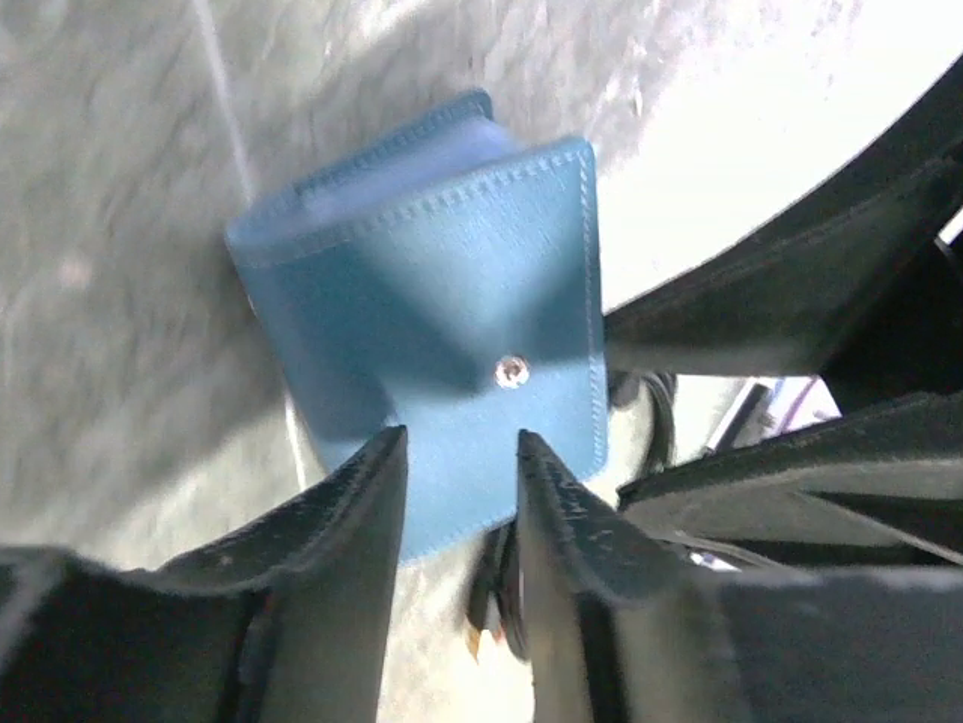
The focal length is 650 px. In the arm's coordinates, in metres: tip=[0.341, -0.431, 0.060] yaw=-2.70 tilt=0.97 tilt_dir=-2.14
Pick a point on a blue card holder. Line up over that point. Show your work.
Blue card holder: at (416, 259)
Where the gripper would land: (429, 427)
Gap right in the picture: about -0.007 m
Gap up in the picture: about 0.043 m
Picture right, in the arm's axes = (cos(yaw), sin(yaw)) = (cos(-2.70), sin(-2.70)) = (-0.904, -0.427)
Picture up, in the arm's axes = (-sin(yaw), cos(yaw)) = (0.427, -0.904)
Move = gap right * picture right + gap up * picture up = -0.007 * (-0.904, -0.427) + 0.043 * (0.427, -0.904) = (0.025, -0.036) m
Target = tip + move = (0.341, -0.431) + (0.025, -0.036) = (0.366, -0.467) m
Distance to move = sqrt(0.025^2 + (-0.036)^2) = 0.044 m
Lined up already (within 0.02 m)? 0.044 >= 0.02, so no
